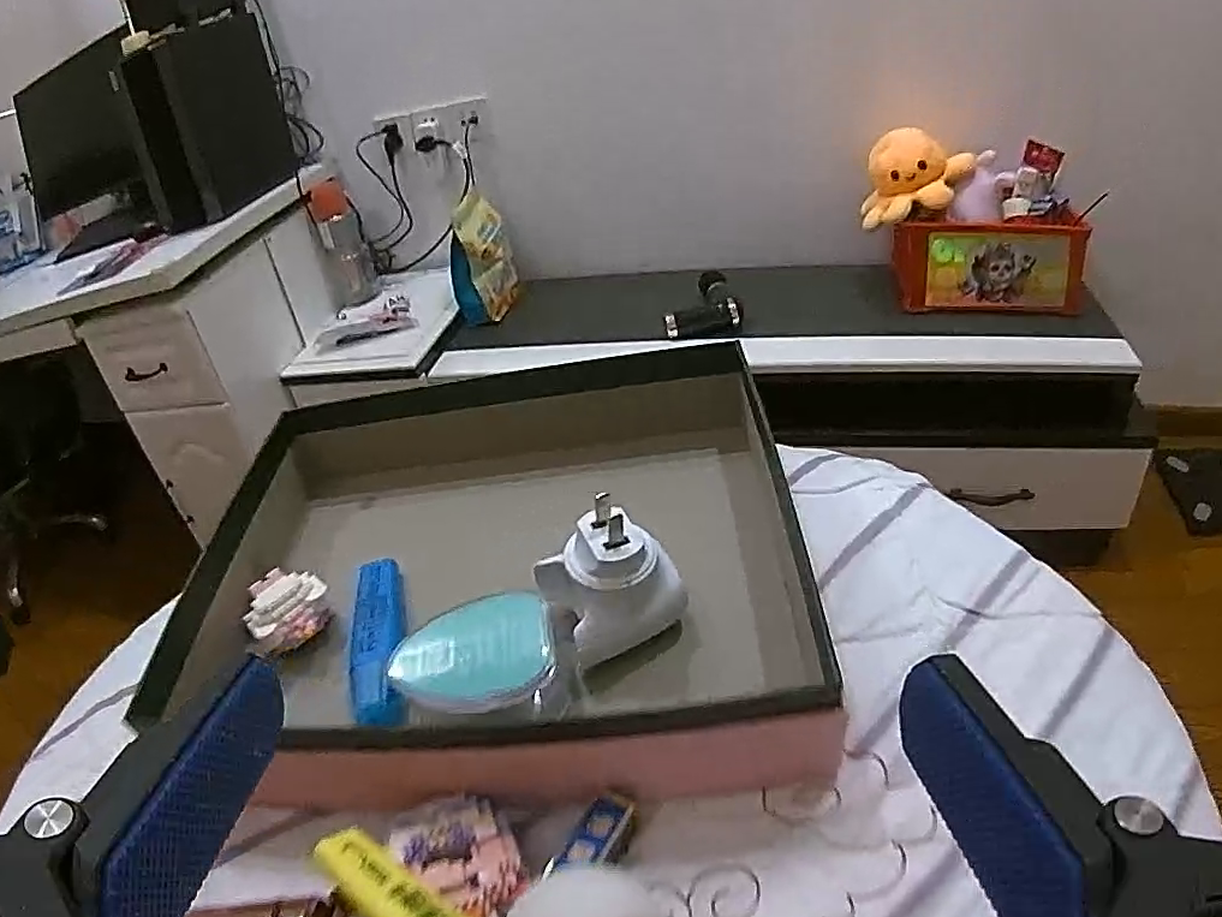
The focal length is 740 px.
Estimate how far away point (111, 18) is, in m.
1.300
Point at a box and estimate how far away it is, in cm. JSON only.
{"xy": [554, 758], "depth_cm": 23.9}
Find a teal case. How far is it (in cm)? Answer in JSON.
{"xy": [470, 650], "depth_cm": 28.4}
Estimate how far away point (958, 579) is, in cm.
30.7
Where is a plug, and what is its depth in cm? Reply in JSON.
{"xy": [620, 584], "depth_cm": 29.2}
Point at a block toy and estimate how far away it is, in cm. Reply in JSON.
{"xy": [290, 608], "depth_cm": 33.3}
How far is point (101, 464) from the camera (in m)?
2.054
